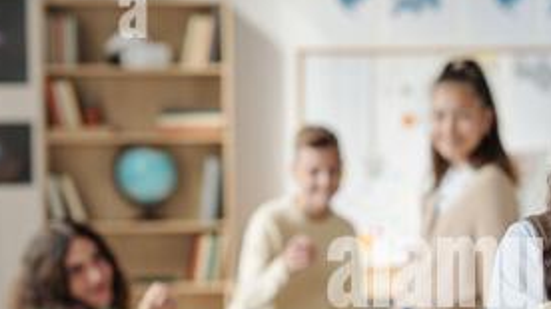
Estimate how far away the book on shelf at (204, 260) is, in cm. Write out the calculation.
Edges: (208, 232), (205, 281)
True size ≈ 18.9 cm
Size in the image = √((208 − 205)² + (281 − 232)²) = 49 px
Focal length ≈ 1510 px
Distance from the camera = focal length × true size / size in the image = 1510 × 18.9 / 49 = 582.4 cm
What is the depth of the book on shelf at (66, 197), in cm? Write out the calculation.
Edges: (64, 173), (64, 219)
True size ≈ 17.2 cm
Size in the image = 219 − 173 = 46 px
Distance from the camera = focal length × true size / size in the image = 1510 × 17.2 / 46 = 564.6 cm
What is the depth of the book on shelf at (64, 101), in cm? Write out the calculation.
Edges: (60, 79), (72, 129)
True size ≈ 19.3 cm
Size in the image = √((72 − 60)² + (129 − 79)²) = 51 px
Distance from the camera = focal length × true size / size in the image = 1510 × 19.3 / 51 = 571.4 cm
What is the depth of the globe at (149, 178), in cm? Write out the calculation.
Edges: (146, 146), (146, 218)
True size ≈ 27.7 cm
Size in the image = 218 − 146 = 72 px
Distance from the camera = focal length × true size / size in the image = 1510 × 27.7 / 72 = 580.9 cm
